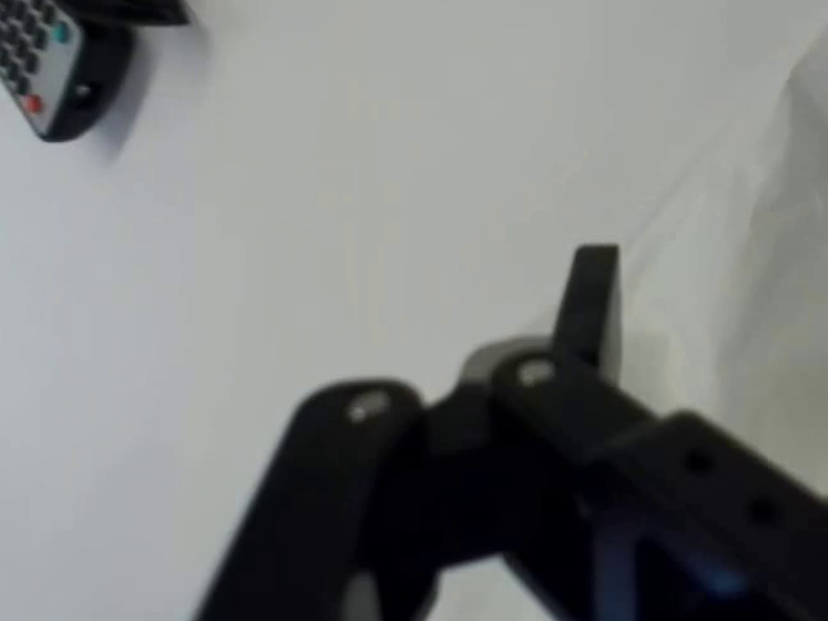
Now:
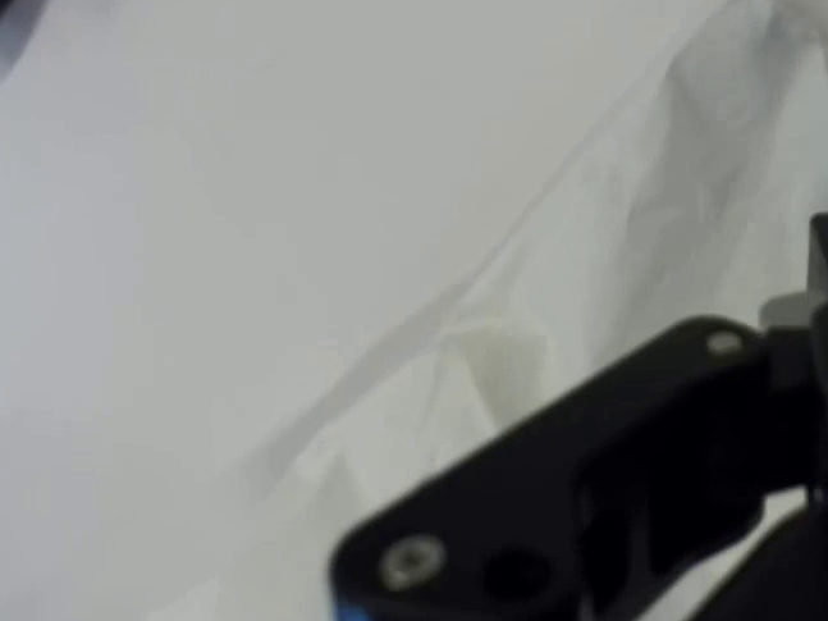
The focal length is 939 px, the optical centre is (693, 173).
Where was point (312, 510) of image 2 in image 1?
hidden
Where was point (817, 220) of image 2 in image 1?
moved
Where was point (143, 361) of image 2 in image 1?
[245, 401]
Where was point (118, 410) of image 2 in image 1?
[225, 447]
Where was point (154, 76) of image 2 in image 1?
[240, 149]
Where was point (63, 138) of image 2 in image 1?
[166, 210]
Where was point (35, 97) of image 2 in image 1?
[141, 177]
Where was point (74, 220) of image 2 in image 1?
[180, 281]
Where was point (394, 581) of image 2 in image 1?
on the gripper
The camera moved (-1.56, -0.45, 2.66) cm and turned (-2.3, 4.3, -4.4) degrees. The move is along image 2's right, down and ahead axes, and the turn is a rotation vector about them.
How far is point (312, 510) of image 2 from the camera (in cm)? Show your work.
Match in image 1: hidden, so can't triangulate
Estimated depth ≈ 24.5 cm
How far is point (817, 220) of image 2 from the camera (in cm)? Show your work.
Match in image 1: it moved, so can't triangulate
Estimated depth ≈ 16.5 cm
